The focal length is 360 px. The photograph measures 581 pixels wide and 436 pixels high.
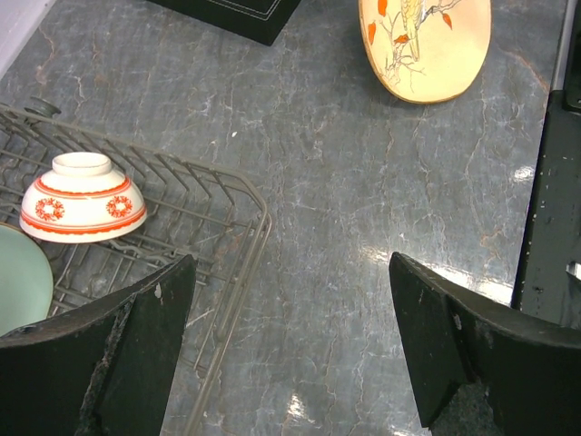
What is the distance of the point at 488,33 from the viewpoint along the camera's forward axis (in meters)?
0.436

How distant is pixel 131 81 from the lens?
47.6 cm

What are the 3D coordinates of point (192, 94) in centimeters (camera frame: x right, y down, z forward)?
(-13.5, -16.2, 46.3)

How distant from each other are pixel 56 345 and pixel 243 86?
0.443 m

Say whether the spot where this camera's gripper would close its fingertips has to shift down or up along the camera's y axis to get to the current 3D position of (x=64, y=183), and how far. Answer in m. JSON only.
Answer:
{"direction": "up", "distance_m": 0.050}

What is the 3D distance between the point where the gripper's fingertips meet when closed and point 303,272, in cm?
23.9

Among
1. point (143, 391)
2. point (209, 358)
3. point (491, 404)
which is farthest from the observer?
point (209, 358)

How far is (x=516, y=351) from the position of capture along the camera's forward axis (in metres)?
0.063

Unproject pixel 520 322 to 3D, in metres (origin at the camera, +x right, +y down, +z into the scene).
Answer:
(0.050, 0.023, 0.078)

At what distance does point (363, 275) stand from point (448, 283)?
276mm

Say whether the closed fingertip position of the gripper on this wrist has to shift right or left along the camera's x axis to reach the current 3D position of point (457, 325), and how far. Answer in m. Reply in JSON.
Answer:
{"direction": "right", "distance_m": 0.042}

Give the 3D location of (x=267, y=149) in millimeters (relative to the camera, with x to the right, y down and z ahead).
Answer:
(-34, -84, 432)

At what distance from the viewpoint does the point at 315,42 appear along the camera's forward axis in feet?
1.562

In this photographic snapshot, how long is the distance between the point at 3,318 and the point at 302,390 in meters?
0.300

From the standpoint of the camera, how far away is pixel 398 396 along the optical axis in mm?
343

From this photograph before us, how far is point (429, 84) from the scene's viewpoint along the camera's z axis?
416 millimetres

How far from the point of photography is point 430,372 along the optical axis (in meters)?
0.105

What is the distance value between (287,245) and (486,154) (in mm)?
255

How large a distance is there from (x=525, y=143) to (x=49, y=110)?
21.09 inches

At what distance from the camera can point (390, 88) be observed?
398 millimetres

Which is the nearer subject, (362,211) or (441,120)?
(362,211)

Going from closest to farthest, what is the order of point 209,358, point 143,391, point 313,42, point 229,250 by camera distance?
point 143,391 < point 209,358 < point 229,250 < point 313,42

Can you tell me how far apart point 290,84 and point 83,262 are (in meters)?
0.330

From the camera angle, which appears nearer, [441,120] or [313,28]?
[441,120]

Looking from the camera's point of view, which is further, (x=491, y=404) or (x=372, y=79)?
(x=372, y=79)

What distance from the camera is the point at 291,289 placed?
1.248 ft

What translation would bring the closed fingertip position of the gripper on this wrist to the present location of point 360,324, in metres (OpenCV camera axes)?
(0.069, 0.090, 0.216)
